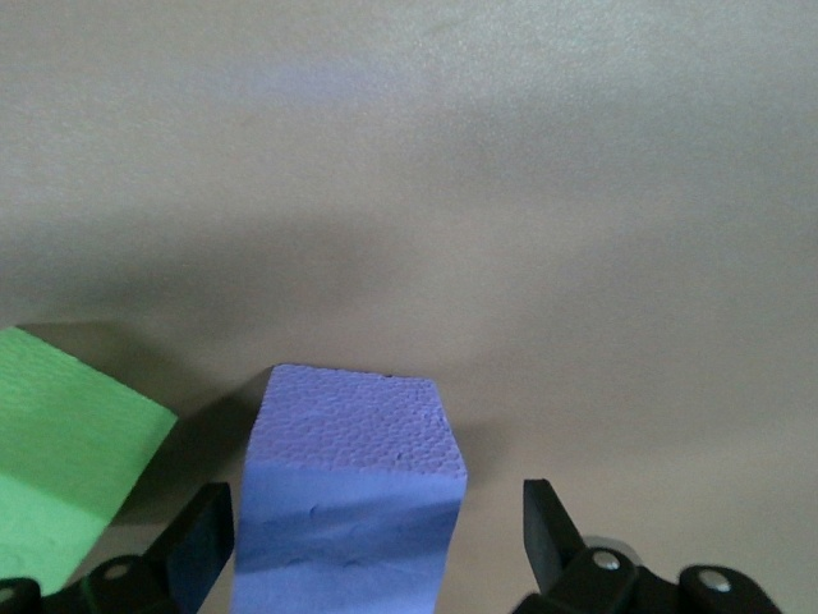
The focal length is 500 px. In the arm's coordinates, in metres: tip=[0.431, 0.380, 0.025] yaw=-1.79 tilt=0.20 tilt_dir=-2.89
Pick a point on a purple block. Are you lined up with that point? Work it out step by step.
Purple block: at (353, 489)
Where the gripper would land: (378, 489)
Offset right in the picture ≈ -0.006 m
Offset up in the picture ≈ 0.024 m
Picture right, in the arm's axes = (cos(yaw), sin(yaw)) = (cos(-1.79), sin(-1.79)) = (-0.217, -0.976)
Picture up, in the arm's axes = (-sin(yaw), cos(yaw)) = (0.976, -0.217)
Move = offset right × picture right + offset up × picture up = -0.006 × (-0.217, -0.976) + 0.024 × (0.976, -0.217) = (0.025, 0.001) m
New position = tip + move = (0.431, 0.380) + (0.025, 0.001) = (0.456, 0.381) m
Distance to move = √(0.025² + 0.001²) = 0.025 m
Lined up (within 0.02 m)? 0.025 ≥ 0.02, so no
